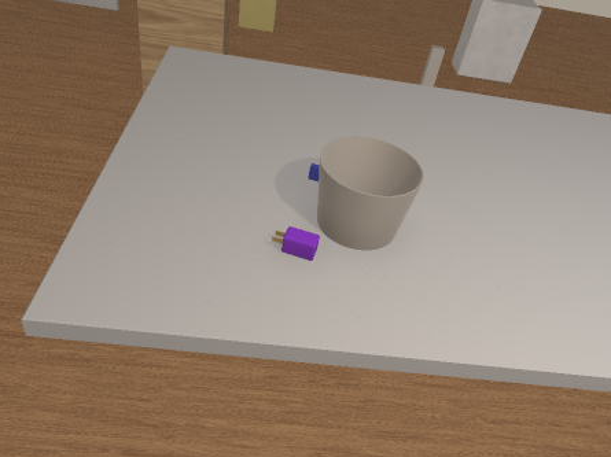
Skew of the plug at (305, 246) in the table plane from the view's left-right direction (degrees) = 16
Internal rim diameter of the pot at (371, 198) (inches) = 5.1
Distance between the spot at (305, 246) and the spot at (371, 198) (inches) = 3.9
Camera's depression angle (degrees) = 40
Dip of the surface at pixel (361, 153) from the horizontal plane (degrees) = 84
